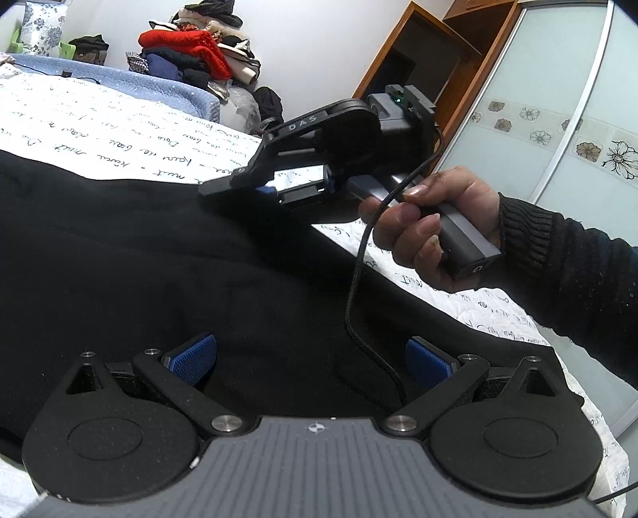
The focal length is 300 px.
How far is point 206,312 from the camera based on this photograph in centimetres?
16.5

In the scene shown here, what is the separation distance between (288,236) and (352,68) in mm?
2518

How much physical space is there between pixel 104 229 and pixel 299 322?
5.94 inches

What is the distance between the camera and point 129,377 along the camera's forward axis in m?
0.084

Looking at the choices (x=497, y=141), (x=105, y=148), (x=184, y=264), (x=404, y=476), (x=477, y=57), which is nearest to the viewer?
(x=404, y=476)

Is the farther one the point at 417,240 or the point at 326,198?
the point at 326,198

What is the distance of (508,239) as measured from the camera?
0.690 feet

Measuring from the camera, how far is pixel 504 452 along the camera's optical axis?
1.74 inches

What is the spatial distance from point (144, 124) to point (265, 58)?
2162 mm

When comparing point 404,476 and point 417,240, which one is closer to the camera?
point 404,476

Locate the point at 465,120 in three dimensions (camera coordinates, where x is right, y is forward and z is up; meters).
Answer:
(0.843, 1.372, 0.819)

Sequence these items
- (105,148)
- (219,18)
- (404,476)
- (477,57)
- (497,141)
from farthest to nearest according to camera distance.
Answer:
(477,57), (219,18), (497,141), (105,148), (404,476)

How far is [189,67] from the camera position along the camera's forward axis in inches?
54.29

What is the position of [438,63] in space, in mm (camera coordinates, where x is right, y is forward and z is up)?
(1376, 2549, 2261)

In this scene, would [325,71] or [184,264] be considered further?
[325,71]

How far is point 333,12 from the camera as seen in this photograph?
1798mm

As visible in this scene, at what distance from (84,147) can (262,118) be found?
2019 mm

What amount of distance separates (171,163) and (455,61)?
3314 millimetres

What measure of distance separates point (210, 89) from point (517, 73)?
181.1cm

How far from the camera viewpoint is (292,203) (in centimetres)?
27.1

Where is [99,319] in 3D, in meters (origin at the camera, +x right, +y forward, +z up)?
(-0.106, 0.118, -0.026)

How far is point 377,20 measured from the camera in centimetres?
187.2

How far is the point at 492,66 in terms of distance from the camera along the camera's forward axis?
3.910ft
